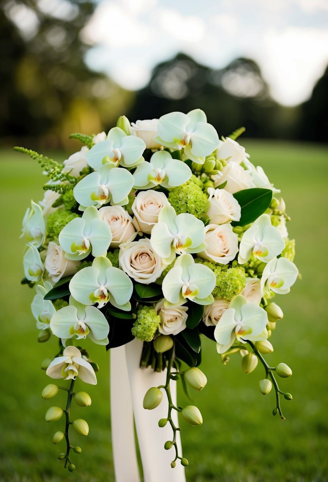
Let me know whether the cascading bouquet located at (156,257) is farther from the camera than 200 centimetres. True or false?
false
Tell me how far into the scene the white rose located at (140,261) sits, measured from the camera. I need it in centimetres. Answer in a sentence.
The white rose located at (140,261) has a depth from the camera of 87.9 centimetres.
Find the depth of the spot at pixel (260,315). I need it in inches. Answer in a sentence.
Looking through the camera, the spot at pixel (260,315) is about 34.9 inches away.
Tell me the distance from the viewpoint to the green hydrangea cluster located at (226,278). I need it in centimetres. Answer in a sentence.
The estimated depth of the green hydrangea cluster located at (226,278) from the camera is 88.9 centimetres.
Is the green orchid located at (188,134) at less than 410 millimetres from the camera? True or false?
false
